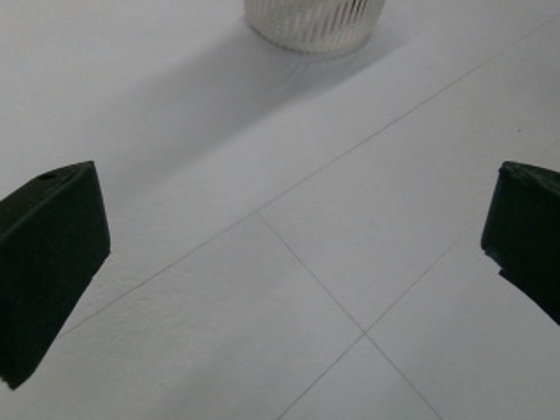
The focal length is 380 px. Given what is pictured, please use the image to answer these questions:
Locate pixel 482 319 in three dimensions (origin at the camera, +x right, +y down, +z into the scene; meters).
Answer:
(0.117, 0.063, 0.221)

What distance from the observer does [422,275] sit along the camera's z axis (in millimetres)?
229

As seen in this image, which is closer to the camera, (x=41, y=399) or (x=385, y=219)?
(x=41, y=399)

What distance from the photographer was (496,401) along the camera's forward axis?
19.9 cm

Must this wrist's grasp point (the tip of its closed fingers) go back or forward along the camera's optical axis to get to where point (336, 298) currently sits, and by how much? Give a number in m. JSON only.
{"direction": "forward", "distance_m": 0.105}

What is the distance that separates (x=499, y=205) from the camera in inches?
3.39

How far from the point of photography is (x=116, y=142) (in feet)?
0.790

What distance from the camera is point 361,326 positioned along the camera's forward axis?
207mm

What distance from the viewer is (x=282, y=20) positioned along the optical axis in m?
0.297

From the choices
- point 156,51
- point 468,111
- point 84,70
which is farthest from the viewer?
point 468,111

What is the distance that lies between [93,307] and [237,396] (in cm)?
8.3

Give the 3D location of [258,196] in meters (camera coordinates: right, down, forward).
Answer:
(-0.014, -0.008, 0.239)

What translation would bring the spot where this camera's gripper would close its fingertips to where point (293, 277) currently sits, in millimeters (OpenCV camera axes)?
(5, 42, 107)

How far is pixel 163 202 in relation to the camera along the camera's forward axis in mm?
225

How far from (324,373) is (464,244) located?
0.127 meters

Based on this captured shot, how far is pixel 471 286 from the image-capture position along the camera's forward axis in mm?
231

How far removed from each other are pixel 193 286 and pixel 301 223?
75 millimetres

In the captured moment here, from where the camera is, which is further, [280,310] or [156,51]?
[156,51]

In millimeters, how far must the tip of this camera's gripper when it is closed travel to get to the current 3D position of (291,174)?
146

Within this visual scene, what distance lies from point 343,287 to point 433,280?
57 millimetres

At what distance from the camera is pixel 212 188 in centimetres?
23.6

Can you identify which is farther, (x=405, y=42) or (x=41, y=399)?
(x=405, y=42)

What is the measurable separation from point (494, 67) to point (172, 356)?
1.203 feet

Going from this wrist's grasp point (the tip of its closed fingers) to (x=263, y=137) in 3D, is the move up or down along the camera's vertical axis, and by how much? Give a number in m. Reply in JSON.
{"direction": "up", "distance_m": 0.046}

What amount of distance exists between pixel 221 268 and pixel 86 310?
7.0cm

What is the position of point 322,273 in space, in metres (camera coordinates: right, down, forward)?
(0.024, 0.037, 0.219)

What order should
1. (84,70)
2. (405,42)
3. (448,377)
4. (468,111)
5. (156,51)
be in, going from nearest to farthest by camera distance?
(448,377), (84,70), (156,51), (468,111), (405,42)
